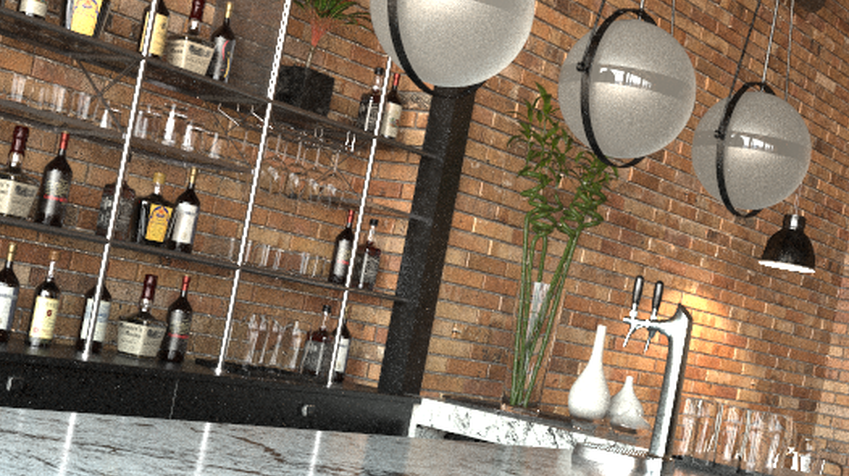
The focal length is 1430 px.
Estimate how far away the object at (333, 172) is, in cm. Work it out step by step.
Edges: (343, 146), (324, 204)
Physical size ~ 22.4 cm
Apparent size = sqrt((343 - 324)**2 + (204 - 146)**2) = 61 px
Depth = focal length * physical size / apparent size = 1430 * 22.4 / 61 = 525.1 cm
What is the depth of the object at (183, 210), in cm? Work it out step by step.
Edges: (194, 168), (179, 251)
Physical size ~ 28.6 cm
Apparent size = sqrt((194 - 179)**2 + (251 - 168)**2) = 84 px
Depth = focal length * physical size / apparent size = 1430 * 28.6 / 84 = 486.9 cm
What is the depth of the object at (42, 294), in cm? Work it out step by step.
Edges: (53, 252), (37, 348)
Physical size ~ 29.9 cm
Apparent size = sqrt((53 - 37)**2 + (348 - 252)**2) = 97 px
Depth = focal length * physical size / apparent size = 1430 * 29.9 / 97 = 440.8 cm
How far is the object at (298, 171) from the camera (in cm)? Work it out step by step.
Edges: (305, 142), (292, 198)
Physical size ~ 21.5 cm
Apparent size = sqrt((305 - 292)**2 + (198 - 142)**2) = 57 px
Depth = focal length * physical size / apparent size = 1430 * 21.5 / 57 = 539.4 cm
